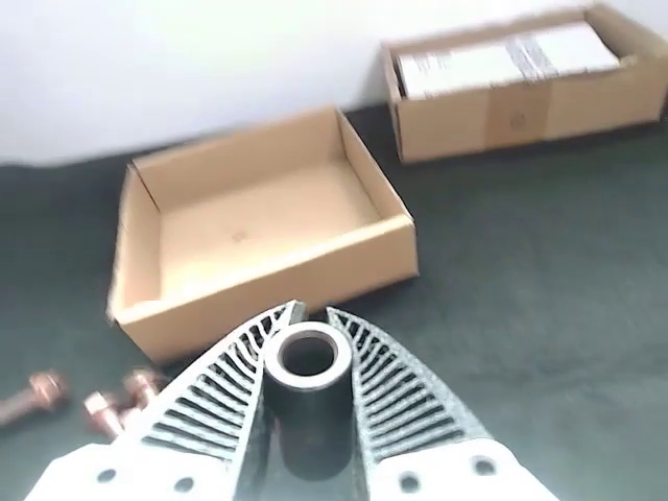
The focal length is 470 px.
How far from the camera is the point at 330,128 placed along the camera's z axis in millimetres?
354

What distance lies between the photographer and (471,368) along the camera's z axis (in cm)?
22.7

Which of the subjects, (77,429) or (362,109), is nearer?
(77,429)

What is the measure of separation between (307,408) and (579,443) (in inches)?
5.84

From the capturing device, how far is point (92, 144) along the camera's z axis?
44.6cm

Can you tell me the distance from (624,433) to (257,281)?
0.565 feet

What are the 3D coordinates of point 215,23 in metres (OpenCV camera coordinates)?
(-0.091, -0.175, 0.379)

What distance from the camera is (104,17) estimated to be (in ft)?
1.22

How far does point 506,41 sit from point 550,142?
9.9 centimetres

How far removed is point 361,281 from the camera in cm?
25.8

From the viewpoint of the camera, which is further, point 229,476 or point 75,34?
point 75,34

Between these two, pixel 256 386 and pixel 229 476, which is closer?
pixel 229 476

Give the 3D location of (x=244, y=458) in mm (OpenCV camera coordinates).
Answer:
(-15, 37, 82)

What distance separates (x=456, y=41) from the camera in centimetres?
38.8

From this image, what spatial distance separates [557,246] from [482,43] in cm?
19.9

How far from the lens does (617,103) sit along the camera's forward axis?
1.060 ft

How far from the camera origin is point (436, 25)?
15.22 inches

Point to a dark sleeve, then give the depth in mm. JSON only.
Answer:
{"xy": [305, 360], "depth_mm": 113}
